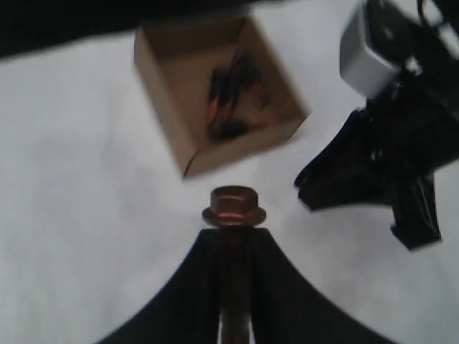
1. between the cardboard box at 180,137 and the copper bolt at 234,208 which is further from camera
cardboard box
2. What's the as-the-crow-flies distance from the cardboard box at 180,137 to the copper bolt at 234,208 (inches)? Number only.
11.0
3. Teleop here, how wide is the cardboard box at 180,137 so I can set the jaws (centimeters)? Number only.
16.0
